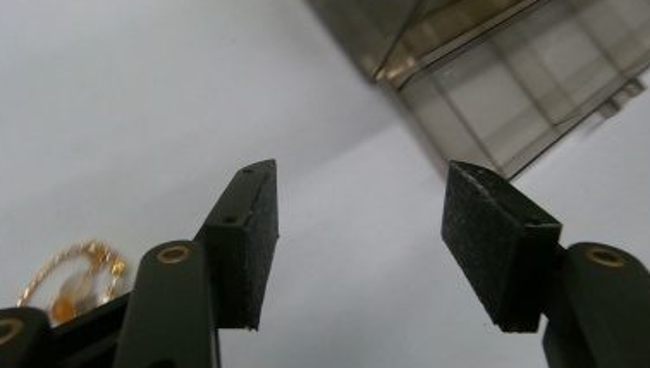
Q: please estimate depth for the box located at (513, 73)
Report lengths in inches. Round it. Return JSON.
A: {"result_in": 8}
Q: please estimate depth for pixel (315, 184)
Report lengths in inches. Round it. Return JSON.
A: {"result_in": 7}
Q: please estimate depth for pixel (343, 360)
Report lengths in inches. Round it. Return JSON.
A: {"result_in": 6}
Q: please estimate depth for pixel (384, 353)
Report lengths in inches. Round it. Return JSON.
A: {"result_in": 6}
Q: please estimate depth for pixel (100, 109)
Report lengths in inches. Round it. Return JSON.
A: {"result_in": 7}
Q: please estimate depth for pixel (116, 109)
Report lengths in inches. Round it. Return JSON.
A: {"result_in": 7}
